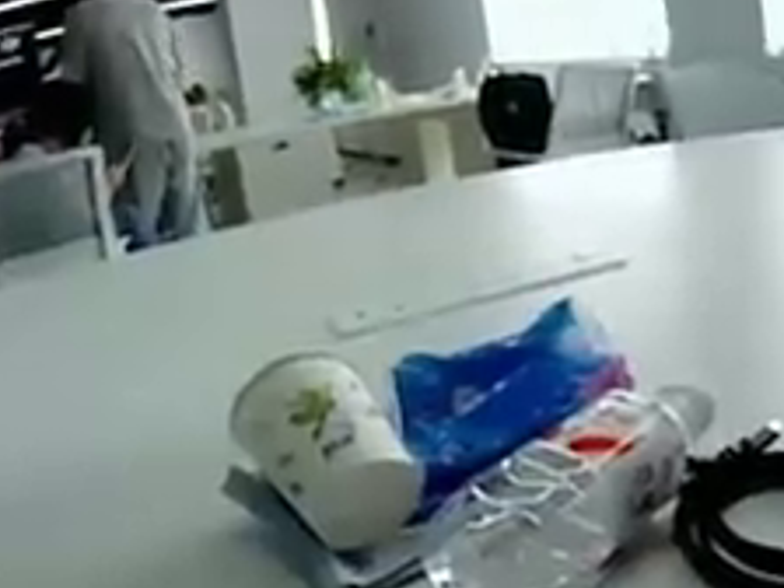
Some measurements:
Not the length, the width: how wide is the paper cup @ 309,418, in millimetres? 59 mm
